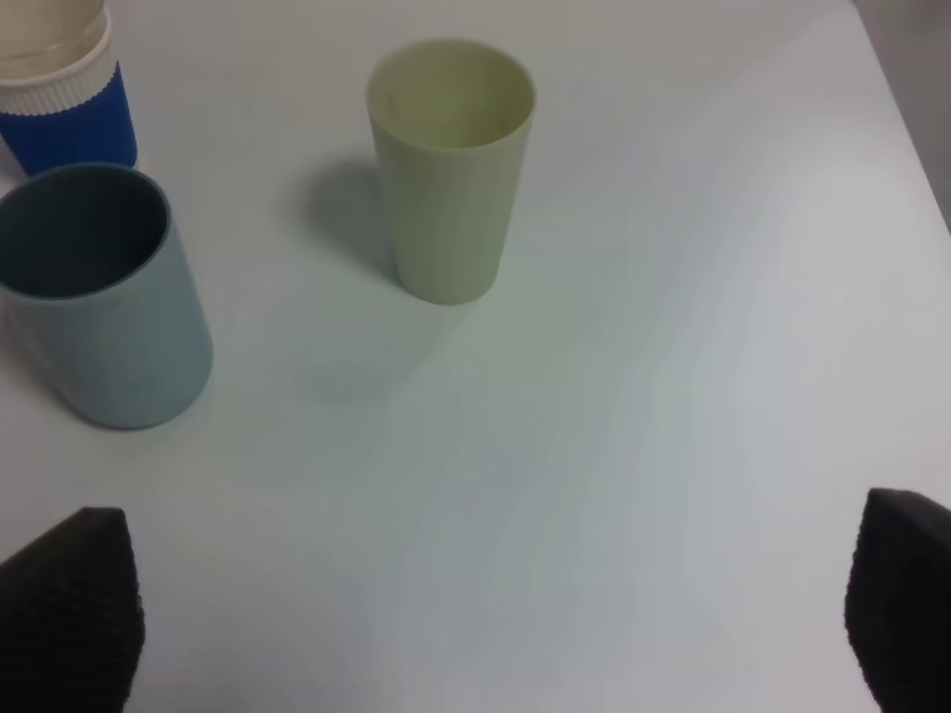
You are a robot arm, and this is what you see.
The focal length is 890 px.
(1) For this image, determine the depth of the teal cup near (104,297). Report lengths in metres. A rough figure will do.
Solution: approx. 0.32m
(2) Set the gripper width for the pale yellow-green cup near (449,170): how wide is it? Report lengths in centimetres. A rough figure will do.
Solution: approx. 6cm
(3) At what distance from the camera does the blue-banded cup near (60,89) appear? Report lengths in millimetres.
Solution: approx. 413mm
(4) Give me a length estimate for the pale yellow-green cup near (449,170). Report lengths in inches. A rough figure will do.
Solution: approx. 5in
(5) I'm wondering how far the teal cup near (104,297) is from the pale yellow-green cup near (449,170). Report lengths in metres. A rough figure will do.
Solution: approx. 0.14m
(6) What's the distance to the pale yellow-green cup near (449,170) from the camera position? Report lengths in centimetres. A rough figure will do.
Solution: approx. 36cm
